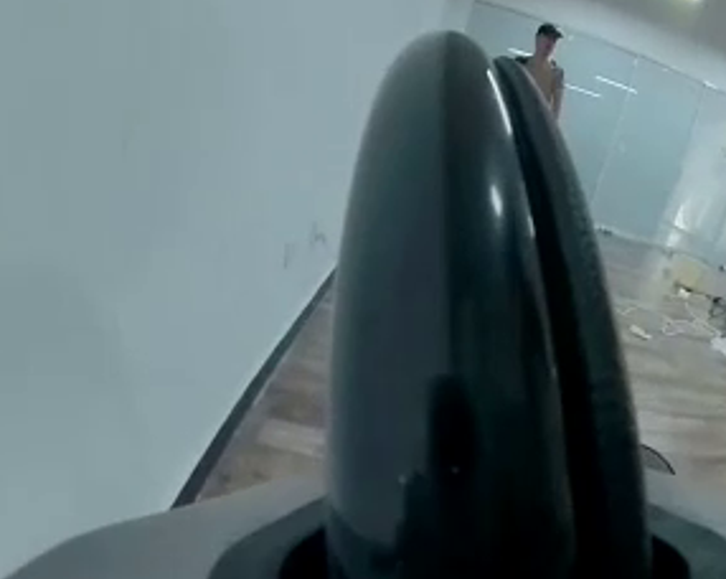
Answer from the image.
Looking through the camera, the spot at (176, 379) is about 72 centimeters away.
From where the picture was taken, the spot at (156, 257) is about 59 centimeters away.
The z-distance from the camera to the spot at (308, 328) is 149 centimeters.
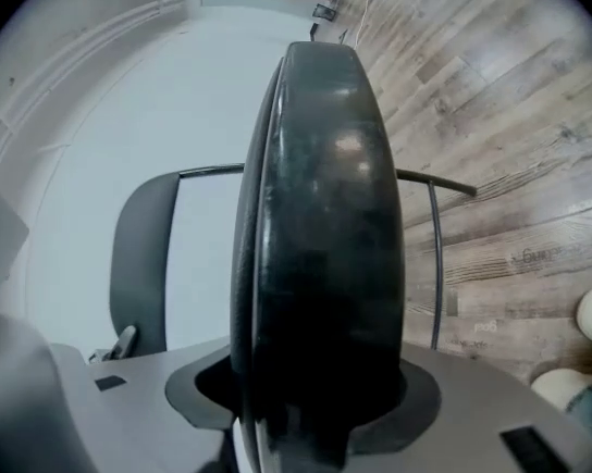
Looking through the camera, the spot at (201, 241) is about 72 centimeters away.
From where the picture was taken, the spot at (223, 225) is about 78 centimeters away.
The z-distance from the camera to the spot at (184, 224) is 70 centimeters.
